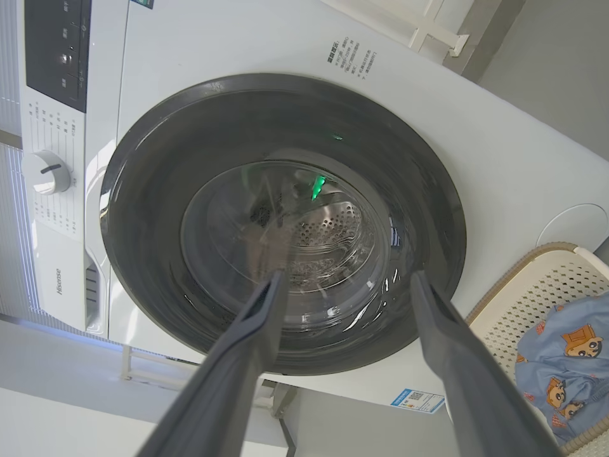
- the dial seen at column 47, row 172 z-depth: 0.387 meters
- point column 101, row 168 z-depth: 0.393 meters
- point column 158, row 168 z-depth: 0.353 meters
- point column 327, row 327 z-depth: 0.502 meters
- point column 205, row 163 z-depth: 0.360 meters
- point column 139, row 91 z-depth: 0.344 meters
